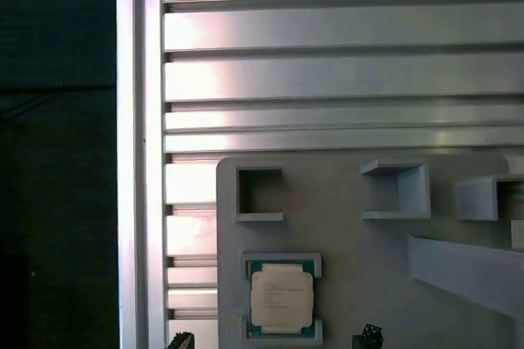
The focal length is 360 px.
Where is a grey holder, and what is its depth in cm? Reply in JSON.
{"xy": [503, 195], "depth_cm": 24.9}
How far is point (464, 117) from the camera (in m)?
0.274
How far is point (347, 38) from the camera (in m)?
0.277
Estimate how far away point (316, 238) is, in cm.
26.8
